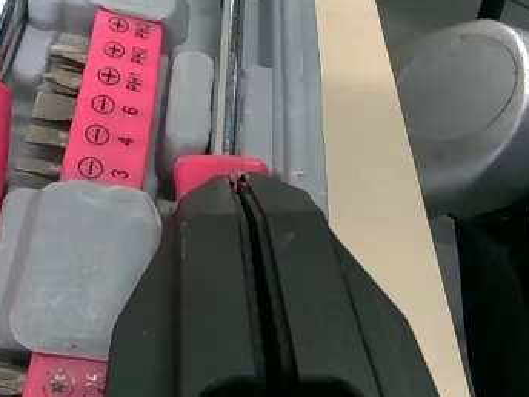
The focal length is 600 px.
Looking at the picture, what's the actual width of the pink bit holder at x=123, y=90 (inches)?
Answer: 0.6in
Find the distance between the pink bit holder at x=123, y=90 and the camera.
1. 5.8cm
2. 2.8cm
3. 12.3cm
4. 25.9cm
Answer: 3
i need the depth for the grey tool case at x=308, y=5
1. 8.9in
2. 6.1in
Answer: 2
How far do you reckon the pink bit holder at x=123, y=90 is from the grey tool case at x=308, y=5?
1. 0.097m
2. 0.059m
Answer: 2
